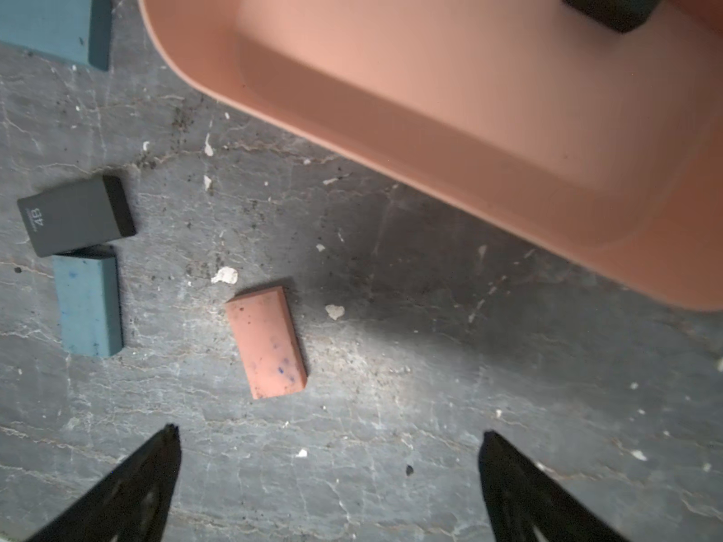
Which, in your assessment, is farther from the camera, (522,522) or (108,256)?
(108,256)

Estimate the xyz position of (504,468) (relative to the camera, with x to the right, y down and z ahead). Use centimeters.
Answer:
(3.8, 5.0, 8.6)

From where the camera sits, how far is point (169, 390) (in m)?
0.147

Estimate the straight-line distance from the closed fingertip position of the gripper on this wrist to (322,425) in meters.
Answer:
0.059

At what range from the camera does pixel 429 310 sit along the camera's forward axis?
0.137 meters

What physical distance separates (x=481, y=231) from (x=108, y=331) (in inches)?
6.78

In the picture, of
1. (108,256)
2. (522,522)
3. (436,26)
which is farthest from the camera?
(108,256)

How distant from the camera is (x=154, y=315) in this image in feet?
0.457

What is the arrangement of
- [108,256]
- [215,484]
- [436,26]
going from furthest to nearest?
1. [215,484]
2. [108,256]
3. [436,26]

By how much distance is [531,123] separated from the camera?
119 millimetres

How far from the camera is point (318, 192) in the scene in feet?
0.418

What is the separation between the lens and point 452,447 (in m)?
0.150

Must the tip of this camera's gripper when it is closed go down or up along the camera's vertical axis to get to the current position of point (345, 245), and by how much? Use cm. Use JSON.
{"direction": "up", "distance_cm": 6.1}

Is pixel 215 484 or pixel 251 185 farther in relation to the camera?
pixel 215 484

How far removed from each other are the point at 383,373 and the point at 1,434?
0.220 m

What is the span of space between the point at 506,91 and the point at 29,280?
0.230 m

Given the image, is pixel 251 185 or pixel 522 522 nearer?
pixel 522 522

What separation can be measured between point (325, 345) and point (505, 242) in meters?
0.088

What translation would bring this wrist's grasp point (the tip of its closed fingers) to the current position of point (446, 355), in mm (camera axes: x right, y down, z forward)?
(46, -16, 46)

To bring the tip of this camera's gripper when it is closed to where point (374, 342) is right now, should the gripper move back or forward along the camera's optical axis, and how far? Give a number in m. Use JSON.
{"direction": "forward", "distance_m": 0.046}

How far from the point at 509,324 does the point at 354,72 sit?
0.377 ft

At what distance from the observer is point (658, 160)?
121 mm

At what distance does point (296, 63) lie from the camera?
11.5cm

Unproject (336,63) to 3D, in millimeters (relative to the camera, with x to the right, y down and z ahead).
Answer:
(-10, -74, 116)

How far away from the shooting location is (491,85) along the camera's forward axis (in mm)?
117

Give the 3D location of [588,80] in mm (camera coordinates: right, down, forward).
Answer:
(80, -63, 116)

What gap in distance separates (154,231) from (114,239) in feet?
0.052
